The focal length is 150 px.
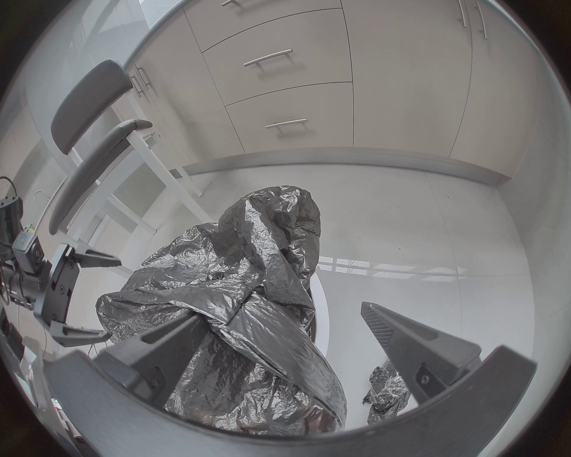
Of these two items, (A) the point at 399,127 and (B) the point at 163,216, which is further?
(B) the point at 163,216

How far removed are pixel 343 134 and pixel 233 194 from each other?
513 millimetres

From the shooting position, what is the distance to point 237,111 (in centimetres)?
47.8

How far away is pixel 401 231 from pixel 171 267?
53.4 cm

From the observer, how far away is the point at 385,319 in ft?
0.210

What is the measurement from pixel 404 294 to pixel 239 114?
2.525 feet

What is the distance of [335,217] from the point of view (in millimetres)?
472

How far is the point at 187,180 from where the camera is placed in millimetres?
654

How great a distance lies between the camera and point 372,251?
1.249 feet

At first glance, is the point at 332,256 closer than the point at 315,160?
Yes

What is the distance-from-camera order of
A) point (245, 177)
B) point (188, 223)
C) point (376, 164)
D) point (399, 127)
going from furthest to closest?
point (245, 177)
point (188, 223)
point (376, 164)
point (399, 127)

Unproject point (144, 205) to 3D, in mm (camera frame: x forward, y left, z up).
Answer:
(832, 979, 161)

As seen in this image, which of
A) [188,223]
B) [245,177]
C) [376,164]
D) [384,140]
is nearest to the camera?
[384,140]

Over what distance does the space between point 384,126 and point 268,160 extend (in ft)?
1.706

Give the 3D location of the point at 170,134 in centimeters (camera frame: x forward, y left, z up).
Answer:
(60.9, 59.6, 48.9)

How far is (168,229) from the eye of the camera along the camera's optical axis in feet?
2.163

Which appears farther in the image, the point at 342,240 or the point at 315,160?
the point at 315,160

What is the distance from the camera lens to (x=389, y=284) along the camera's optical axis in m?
0.322

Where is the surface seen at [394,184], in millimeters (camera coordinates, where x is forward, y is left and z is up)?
(491, -409, 166)

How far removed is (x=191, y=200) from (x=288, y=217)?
1.199 feet

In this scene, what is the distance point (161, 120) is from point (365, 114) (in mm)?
897

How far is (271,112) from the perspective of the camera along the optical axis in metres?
0.460

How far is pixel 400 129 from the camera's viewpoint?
14.71 inches
